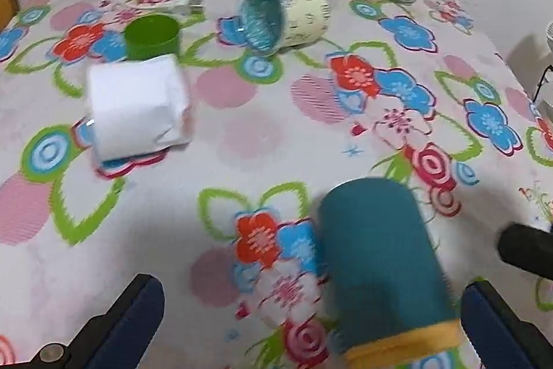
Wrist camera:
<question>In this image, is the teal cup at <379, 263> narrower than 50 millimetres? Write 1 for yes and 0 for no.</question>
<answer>0</answer>
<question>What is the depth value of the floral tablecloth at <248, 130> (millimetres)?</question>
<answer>around 280 millimetres</answer>
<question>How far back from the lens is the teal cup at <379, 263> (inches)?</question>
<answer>around 7.0 inches</answer>
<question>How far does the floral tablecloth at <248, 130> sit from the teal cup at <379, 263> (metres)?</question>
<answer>around 0.155 metres</answer>
